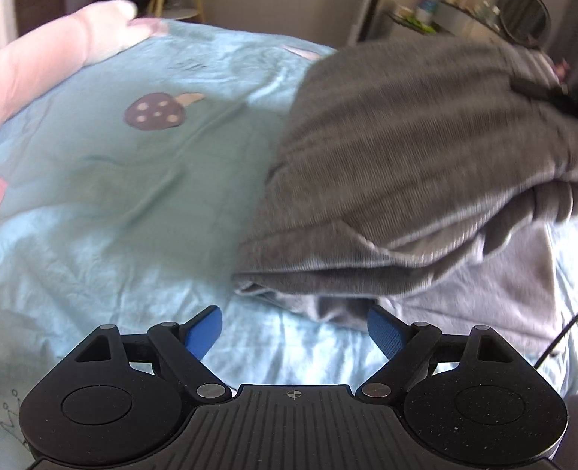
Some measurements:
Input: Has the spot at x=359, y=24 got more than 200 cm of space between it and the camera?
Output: No
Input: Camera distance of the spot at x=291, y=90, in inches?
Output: 14.7
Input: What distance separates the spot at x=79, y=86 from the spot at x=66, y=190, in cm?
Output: 24.2
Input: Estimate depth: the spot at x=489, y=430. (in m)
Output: 0.037
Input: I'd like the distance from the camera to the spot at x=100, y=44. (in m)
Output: 0.334
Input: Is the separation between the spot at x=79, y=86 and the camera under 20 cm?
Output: No
